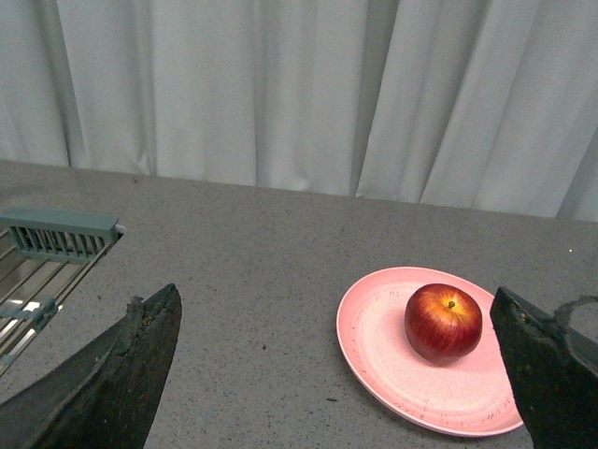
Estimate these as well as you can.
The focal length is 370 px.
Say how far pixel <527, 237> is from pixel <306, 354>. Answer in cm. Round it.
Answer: 48 cm
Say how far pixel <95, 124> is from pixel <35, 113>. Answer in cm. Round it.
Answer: 13 cm
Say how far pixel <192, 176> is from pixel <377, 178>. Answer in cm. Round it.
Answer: 37 cm
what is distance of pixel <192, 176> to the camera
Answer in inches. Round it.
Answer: 30 in
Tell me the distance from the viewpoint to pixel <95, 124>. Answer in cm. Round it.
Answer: 72 cm
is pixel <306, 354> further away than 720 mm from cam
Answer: no
